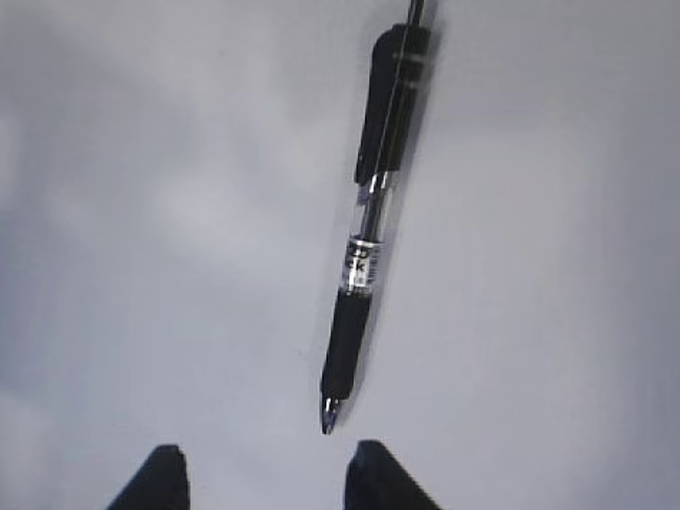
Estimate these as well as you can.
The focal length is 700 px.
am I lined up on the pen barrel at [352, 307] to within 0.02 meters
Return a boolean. False
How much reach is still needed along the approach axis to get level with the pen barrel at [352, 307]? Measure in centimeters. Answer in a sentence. The axial distance from the jaws to the pen barrel at [352, 307] is 11.5 centimeters.
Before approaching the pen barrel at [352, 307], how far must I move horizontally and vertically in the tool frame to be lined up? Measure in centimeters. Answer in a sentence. In the gripper frame, pointing the fingers straight at the pen barrel at [352, 307] calls for a shift of 3.3 centimeters to the right and 2.1 centimeters down.
